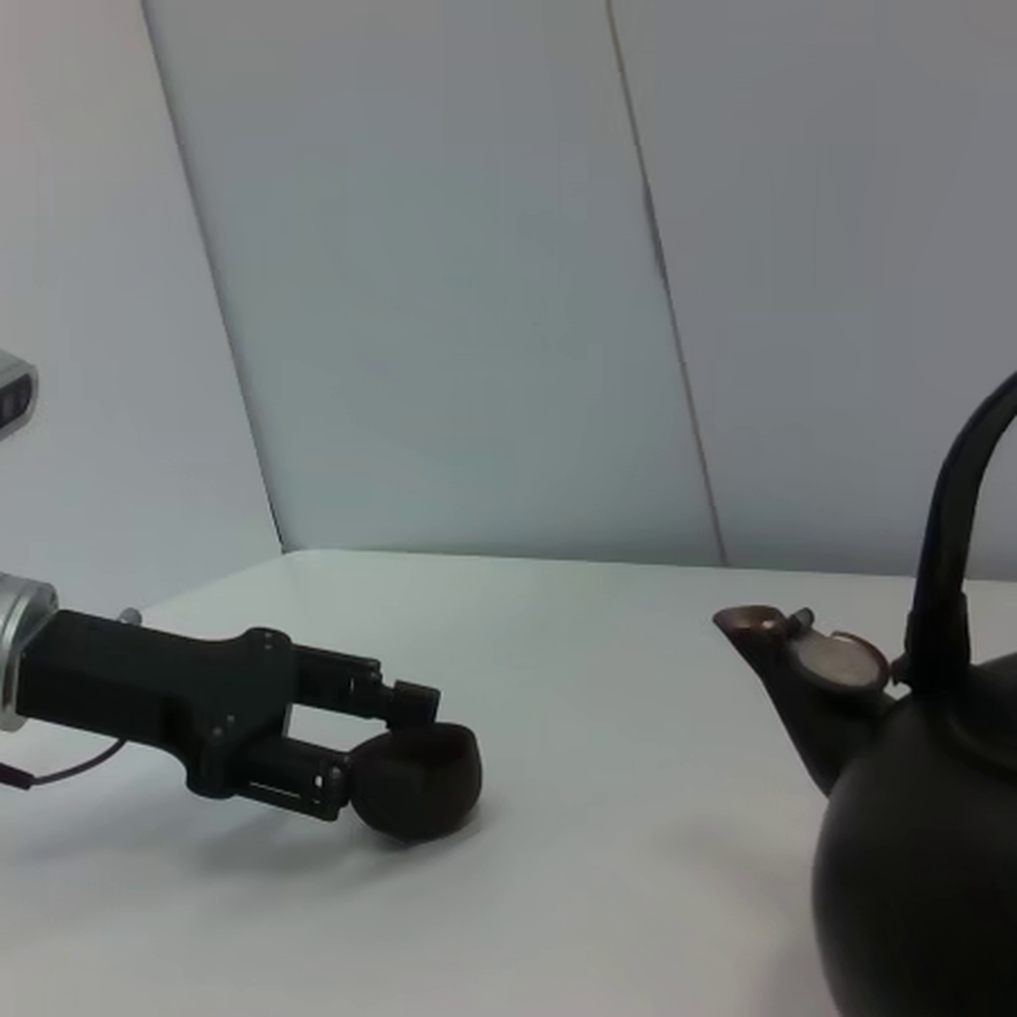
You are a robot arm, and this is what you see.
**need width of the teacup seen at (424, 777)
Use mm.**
47 mm

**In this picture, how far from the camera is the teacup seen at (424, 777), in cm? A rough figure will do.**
47 cm

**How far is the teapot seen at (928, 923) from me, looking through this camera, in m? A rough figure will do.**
0.25 m

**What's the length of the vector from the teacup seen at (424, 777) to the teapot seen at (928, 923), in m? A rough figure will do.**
0.23 m

